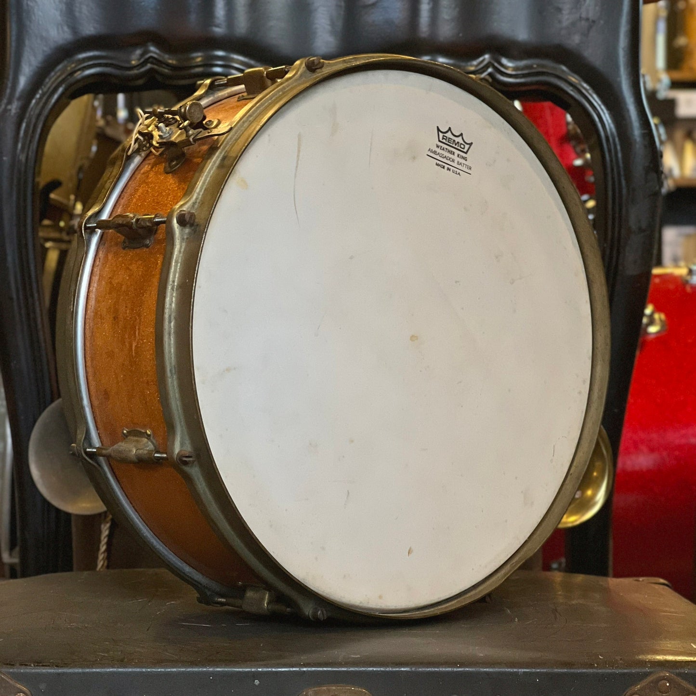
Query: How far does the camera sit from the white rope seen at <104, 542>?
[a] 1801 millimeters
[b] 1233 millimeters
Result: [b] 1233 millimeters
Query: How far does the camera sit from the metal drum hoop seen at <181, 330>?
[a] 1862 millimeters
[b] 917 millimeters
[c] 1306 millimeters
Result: [b] 917 millimeters
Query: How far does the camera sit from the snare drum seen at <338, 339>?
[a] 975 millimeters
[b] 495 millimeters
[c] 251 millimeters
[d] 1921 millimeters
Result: [a] 975 millimeters
